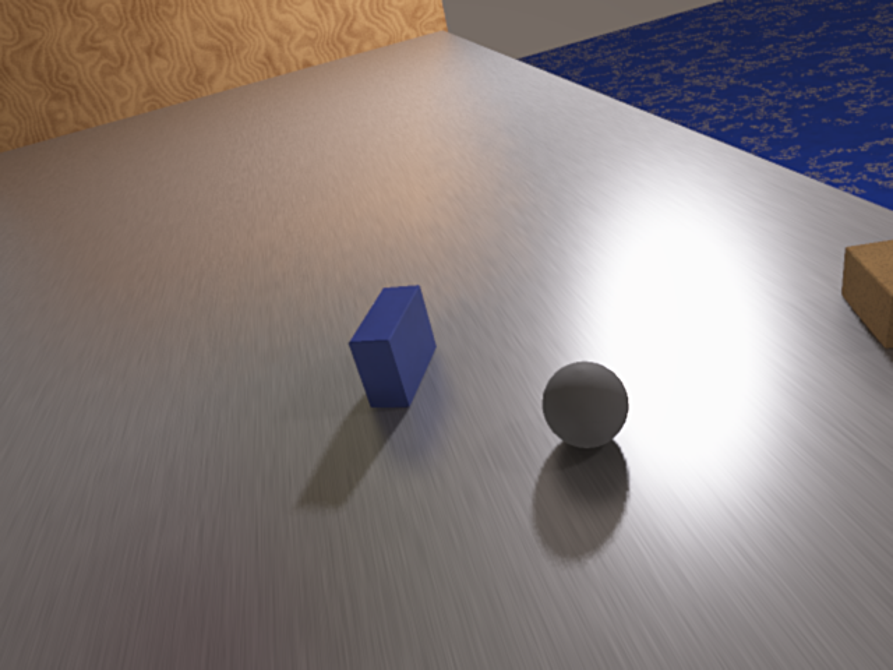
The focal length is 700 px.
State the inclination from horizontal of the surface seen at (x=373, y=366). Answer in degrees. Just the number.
90

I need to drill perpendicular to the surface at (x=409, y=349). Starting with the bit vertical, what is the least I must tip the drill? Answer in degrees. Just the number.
90

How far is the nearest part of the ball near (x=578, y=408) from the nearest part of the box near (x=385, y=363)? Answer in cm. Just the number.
8.9

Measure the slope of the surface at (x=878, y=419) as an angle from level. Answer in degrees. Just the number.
0

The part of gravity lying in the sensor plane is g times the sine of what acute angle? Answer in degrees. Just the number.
59

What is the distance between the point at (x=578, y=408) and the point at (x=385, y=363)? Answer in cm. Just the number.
12.1

